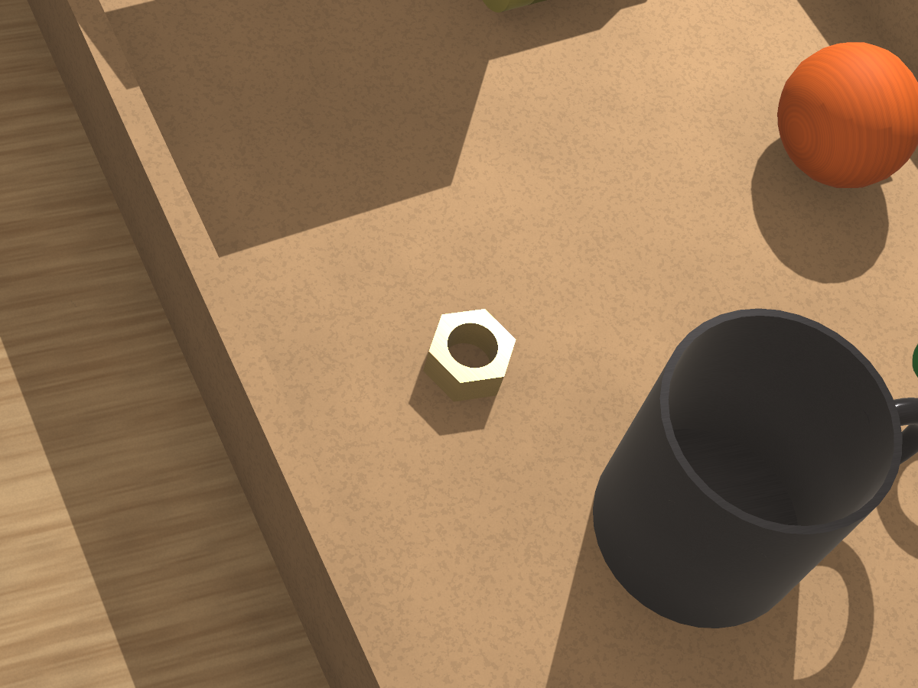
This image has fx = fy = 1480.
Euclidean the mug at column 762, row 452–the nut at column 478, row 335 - 0.13 metres
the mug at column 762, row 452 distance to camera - 0.61 metres
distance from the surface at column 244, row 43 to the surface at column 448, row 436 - 0.22 metres
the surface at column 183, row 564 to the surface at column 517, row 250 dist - 0.20 metres
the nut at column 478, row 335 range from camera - 0.62 metres
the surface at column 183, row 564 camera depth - 0.56 metres
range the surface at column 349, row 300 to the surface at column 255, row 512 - 0.10 metres
